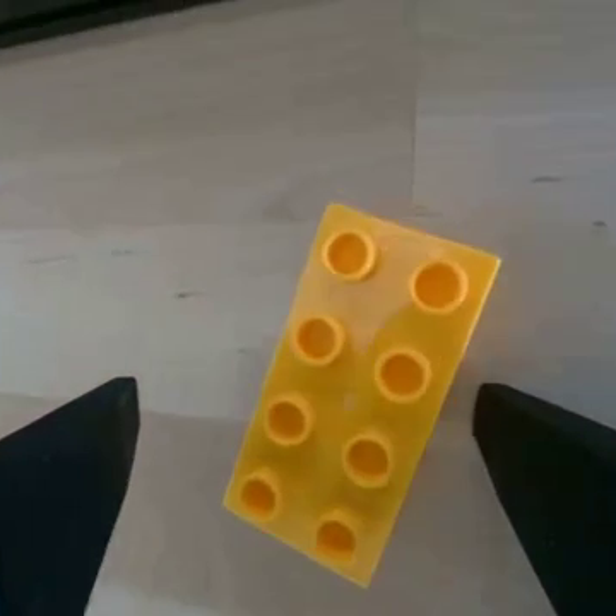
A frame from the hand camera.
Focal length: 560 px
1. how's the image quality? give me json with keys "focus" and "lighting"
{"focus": "slightly soft", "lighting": "dim and uneven"}
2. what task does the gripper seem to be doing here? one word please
grasping
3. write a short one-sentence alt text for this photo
a yellow toy brick with eight studs lies on a pale wooden surface between two dark gripper fingers.
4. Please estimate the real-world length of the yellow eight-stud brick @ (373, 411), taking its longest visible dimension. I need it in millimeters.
~62 mm
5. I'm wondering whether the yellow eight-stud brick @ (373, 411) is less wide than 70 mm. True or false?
true
